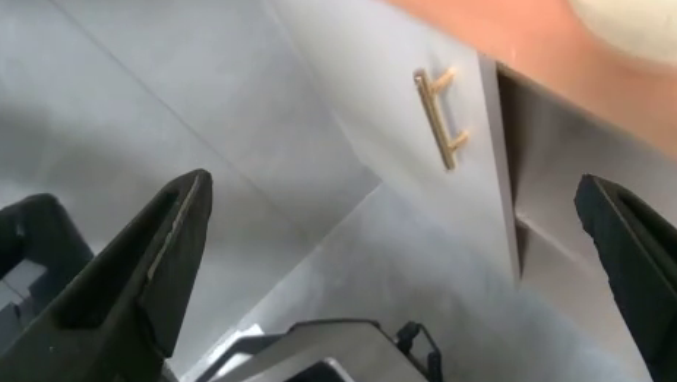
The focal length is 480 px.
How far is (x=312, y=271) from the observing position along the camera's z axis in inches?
46.90

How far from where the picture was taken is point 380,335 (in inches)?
35.52

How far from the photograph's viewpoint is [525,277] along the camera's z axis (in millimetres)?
959

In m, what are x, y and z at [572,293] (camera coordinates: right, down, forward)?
(0.440, 0.193, 0.874)

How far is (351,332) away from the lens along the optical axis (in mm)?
920

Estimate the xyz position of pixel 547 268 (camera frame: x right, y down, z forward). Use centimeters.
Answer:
(40.8, 15.2, 91.2)

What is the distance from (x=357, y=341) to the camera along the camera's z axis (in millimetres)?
911

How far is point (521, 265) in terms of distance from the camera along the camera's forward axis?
0.957 m

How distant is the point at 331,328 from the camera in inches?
36.63

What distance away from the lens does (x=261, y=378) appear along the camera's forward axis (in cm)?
93.5

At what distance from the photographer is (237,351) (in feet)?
3.265
